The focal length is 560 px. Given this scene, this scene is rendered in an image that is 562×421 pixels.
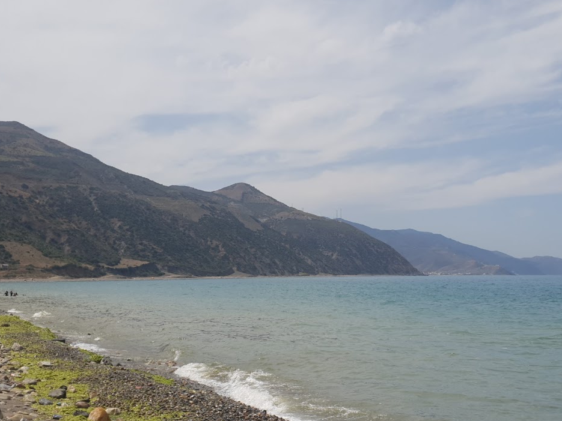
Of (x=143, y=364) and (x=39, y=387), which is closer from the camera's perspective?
(x=39, y=387)

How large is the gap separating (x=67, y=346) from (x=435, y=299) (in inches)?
2210

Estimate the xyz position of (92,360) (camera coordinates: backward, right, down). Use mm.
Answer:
(-20288, -6733, 5397)

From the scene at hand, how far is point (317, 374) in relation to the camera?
760 inches

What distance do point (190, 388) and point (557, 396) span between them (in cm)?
1060

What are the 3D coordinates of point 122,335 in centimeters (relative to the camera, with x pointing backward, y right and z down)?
(-3209, -899, 714)

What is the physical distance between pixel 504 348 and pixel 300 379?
1177 cm

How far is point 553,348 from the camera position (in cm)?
2551

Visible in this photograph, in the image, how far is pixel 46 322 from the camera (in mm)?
38315

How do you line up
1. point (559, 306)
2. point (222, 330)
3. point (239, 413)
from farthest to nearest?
point (559, 306)
point (222, 330)
point (239, 413)

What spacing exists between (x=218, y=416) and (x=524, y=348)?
18532mm

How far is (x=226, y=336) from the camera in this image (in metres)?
30.9

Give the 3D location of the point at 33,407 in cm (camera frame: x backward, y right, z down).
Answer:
(-1213, -529, 424)

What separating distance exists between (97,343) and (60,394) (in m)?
15.4

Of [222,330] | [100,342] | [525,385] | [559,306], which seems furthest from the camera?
[559,306]

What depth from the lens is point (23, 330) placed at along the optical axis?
28.2 metres

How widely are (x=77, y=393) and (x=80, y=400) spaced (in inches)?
38.2

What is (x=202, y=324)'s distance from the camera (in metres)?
38.3

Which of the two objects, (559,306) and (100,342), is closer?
(100,342)

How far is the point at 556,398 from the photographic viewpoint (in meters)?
15.3

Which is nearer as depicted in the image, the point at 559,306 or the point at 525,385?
the point at 525,385

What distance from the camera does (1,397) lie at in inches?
495

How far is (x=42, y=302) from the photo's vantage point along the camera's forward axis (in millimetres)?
60131
